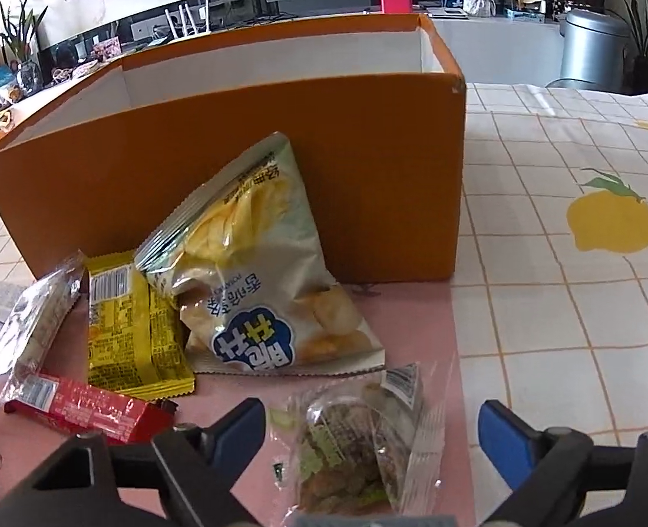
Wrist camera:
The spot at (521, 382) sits 18.4 cm from the camera.
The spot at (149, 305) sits 21.8 cm from the camera.
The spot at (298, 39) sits 35.0 cm from the camera.
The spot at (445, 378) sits 19.3 cm from the camera.
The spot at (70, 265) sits 24.9 cm from the camera.
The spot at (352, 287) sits 24.4 cm from the camera.
